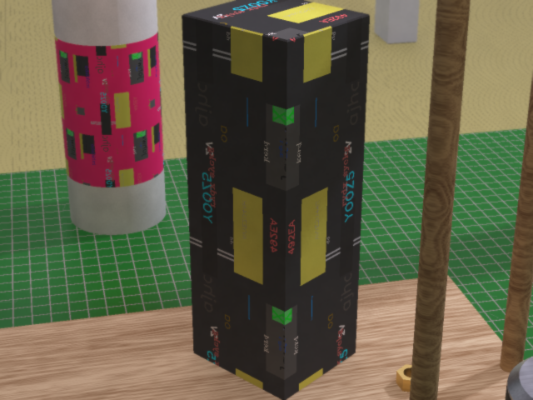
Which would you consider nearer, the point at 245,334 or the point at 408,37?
the point at 245,334

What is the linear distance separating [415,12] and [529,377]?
3221 mm

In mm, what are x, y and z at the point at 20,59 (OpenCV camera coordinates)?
(-800, -456, 3388)

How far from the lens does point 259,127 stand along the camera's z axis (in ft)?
1.791

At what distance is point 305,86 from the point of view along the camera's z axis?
21.03 inches

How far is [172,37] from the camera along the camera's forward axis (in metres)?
3.625

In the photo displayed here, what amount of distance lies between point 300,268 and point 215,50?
0.129 meters

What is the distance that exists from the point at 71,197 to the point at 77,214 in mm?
14

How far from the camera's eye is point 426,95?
3.068 m

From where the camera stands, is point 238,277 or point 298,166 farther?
point 238,277

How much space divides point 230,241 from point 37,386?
14.7cm

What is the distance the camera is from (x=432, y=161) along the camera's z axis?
17.86 inches

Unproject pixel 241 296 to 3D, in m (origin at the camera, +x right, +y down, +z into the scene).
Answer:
(-0.014, 0.055, 0.599)

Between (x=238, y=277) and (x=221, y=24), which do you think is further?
(x=238, y=277)

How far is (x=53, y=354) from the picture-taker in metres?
0.649

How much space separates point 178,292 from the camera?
2.373 feet

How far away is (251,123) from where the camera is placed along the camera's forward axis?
1.800 feet
